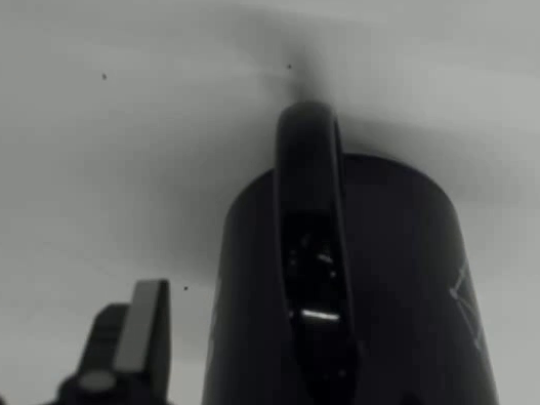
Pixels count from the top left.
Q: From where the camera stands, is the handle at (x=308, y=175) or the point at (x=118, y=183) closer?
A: Should be the handle at (x=308, y=175).
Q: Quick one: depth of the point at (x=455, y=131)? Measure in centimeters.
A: Maybe 24.3 cm.
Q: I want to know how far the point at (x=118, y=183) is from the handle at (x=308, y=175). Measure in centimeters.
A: Estimated: 10.2 cm.
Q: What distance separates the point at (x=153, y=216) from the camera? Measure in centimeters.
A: It's roughly 27.2 cm from the lens.
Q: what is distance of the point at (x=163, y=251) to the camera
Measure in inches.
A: That's 11.2 in.
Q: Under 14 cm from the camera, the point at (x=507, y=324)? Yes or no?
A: No.
